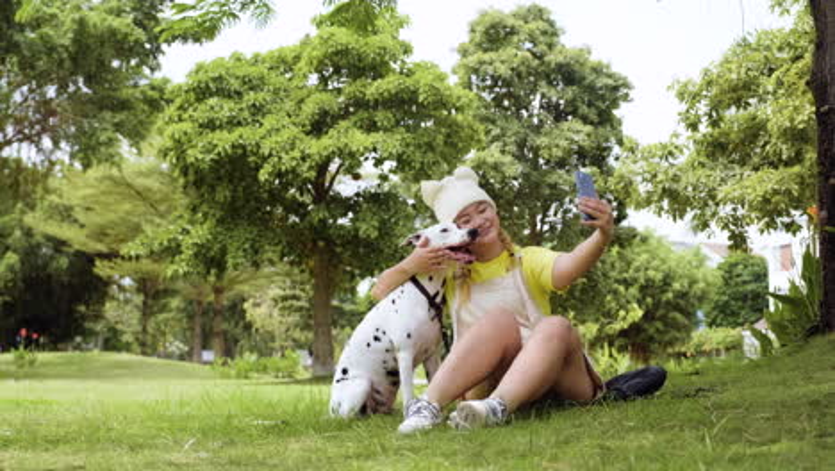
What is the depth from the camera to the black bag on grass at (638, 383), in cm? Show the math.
Edge pixels: (603, 393), (667, 375)
Real size parallel to the image plane ≈ 32.5 cm
Size in the image = √((667 − 603)² + (393 − 375)²) = 66 px
Focal length ≈ 850 px
Distance = focal length × real size / size in the image = 850 × 32.5 / 66 = 418.6 cm
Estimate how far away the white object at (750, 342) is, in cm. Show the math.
Edge pixels: (750, 330), (751, 359)
Real size parallel to the image plane ≈ 27.0 cm
Size in the image = √((751 − 750)² + (359 − 330)²) = 29 px
Distance = focal length × real size / size in the image = 850 × 27.0 / 29 = 791.4 cm
